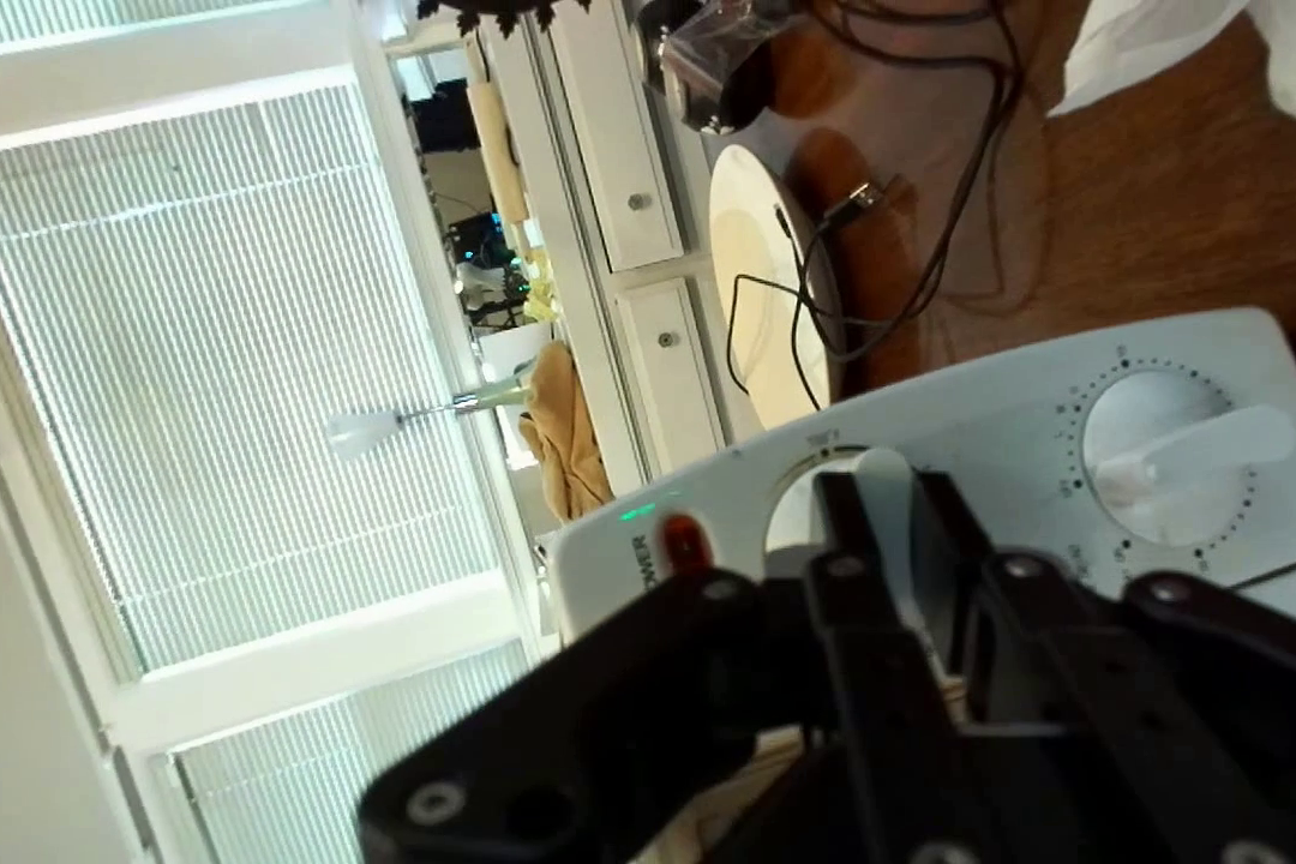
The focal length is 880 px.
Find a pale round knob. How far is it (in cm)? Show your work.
Pixel: (1174, 445)
Opposite edges: (1087, 421), (1246, 488)
Span in the image = √((1246 - 1087)² + (488 - 421)²) = 173 px
Real span ≈ 3.9 cm
Depth = focal length · real span / span in the image = 880 · 3.9 / 173 = 19.8 cm
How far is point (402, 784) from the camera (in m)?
0.085
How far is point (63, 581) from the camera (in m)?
1.827
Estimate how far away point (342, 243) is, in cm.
193.7
